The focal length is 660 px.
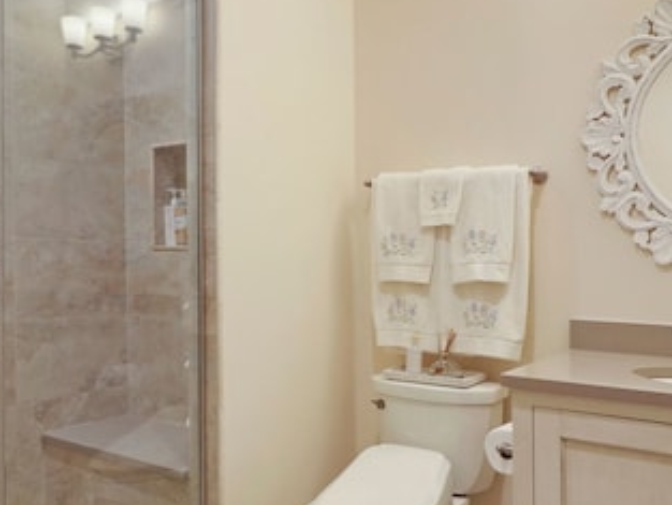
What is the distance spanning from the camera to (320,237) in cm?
237

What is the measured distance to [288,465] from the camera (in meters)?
2.20

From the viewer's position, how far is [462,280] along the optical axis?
207 cm

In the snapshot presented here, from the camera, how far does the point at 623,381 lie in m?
1.47

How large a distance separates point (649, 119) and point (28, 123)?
2044 millimetres

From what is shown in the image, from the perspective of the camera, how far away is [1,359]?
2.32 meters

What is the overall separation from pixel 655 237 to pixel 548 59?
66 cm

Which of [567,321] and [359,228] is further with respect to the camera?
[359,228]

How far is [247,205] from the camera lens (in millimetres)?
2090

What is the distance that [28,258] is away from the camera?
238 centimetres

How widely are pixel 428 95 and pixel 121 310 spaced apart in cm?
134

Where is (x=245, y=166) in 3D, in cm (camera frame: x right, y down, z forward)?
(-28, -27, 208)

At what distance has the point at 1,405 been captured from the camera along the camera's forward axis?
2247 millimetres

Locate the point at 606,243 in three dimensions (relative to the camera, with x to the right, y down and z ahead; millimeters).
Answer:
(826, -25, 1949)

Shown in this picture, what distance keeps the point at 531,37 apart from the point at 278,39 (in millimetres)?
829

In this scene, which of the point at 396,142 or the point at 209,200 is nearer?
the point at 209,200

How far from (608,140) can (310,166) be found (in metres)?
0.99

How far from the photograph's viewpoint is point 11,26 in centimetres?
240

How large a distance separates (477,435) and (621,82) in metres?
1.14

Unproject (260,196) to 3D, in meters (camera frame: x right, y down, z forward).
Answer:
(-0.24, -0.18, 2.14)
